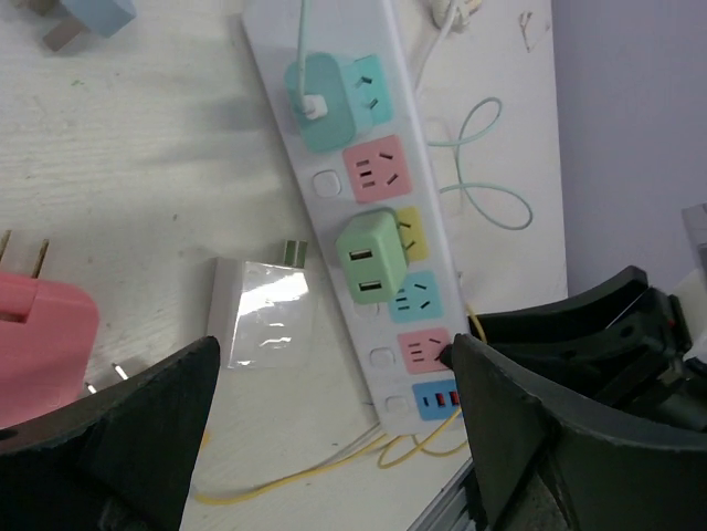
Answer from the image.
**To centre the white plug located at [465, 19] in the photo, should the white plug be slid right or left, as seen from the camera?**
left

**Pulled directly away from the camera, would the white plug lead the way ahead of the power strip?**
yes

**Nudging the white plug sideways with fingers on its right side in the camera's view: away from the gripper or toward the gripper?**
toward the gripper

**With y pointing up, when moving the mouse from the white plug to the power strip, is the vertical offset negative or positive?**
negative

